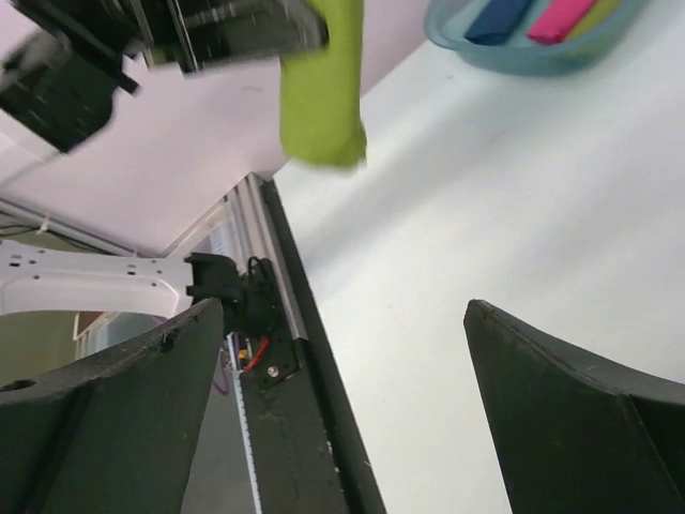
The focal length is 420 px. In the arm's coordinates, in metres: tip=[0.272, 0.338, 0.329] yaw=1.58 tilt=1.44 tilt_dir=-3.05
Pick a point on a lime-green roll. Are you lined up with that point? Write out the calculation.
Lime-green roll: at (322, 129)
Spot straight below the gripper: (536, 421)
Gap right in the image: about -0.013 m
Gap up in the image: about 0.098 m
Image right, in the arm's axes = (cos(yaw), sin(yaw)) = (cos(1.58), sin(1.58)) = (-0.009, 1.000)
Image up, in the arm's axes = (-sin(yaw), cos(yaw)) = (-1.000, -0.009)
Move = gap right * image right + gap up * image up = -0.013 * (-0.009, 1.000) + 0.098 * (-1.000, -0.009) = (-0.098, -0.014) m
Goal = tip + move = (0.272, 0.338) + (-0.098, -0.014) = (0.174, 0.324) m
Length of the move = sqrt((-0.098)^2 + (-0.014)^2) = 0.099 m
Lined up (within 0.02 m)? 0.099 >= 0.02, so no
